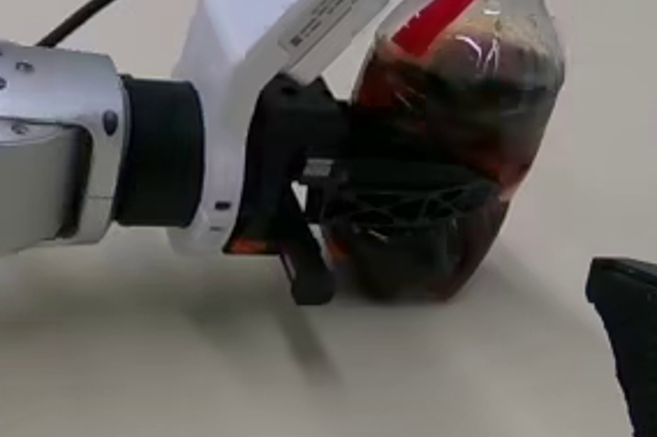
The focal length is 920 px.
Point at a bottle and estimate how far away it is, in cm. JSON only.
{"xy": [463, 72], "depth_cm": 28.3}
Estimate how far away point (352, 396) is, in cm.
29.2
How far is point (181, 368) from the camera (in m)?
0.291
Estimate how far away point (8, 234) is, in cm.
26.4
